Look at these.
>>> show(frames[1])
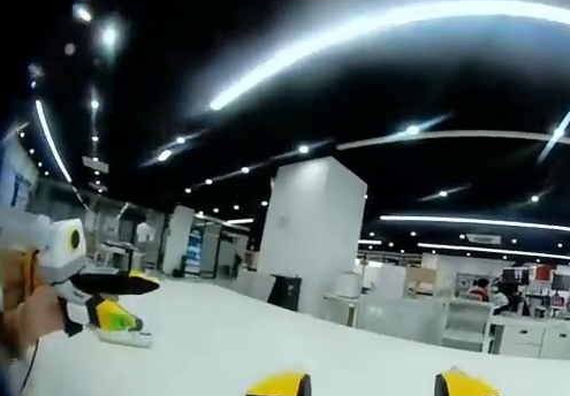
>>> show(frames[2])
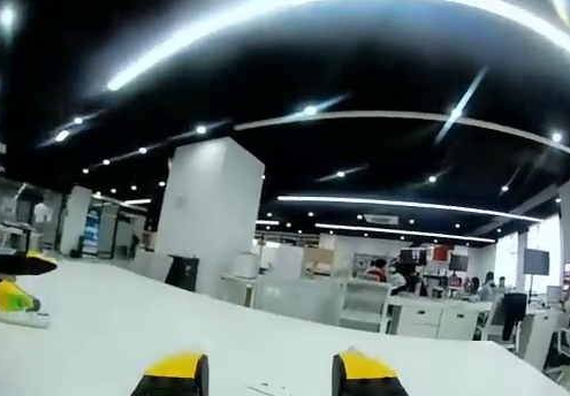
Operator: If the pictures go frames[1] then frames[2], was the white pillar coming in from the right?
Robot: yes
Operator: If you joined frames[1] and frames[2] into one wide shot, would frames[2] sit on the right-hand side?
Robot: yes
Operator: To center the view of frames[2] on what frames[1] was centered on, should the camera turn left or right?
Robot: left
